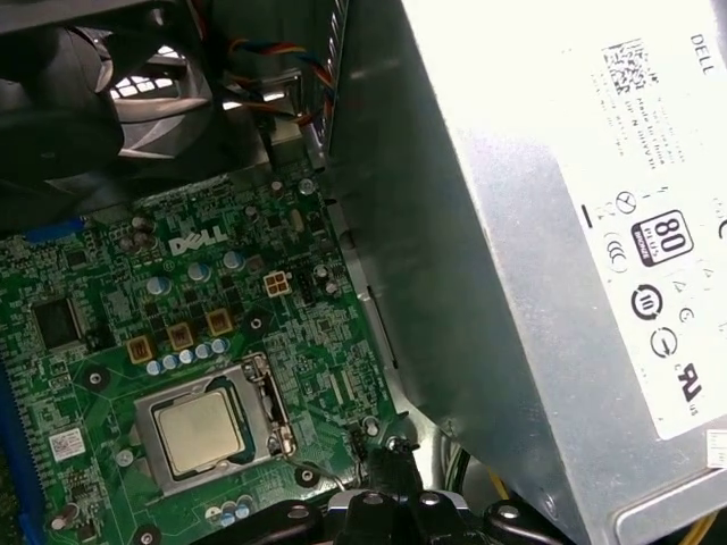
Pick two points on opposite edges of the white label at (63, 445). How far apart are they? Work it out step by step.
True size ≈ 1.3 cm
Endpoints: (52, 449), (81, 440)
Size in the image = √((81 − 52)² + (449 − 440)²) = 30 px
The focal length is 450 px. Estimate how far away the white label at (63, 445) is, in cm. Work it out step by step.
Distance = focal length × true size / size in the image = 450 × 1.3 / 30 = 19.5 cm
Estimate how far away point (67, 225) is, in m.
0.205
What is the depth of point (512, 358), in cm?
8.8
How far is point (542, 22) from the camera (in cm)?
8.7
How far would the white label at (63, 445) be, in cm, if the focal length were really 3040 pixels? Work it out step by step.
Distance = focal length × true size / size in the image = 3040 × 1.3 / 30 = 131.7 cm
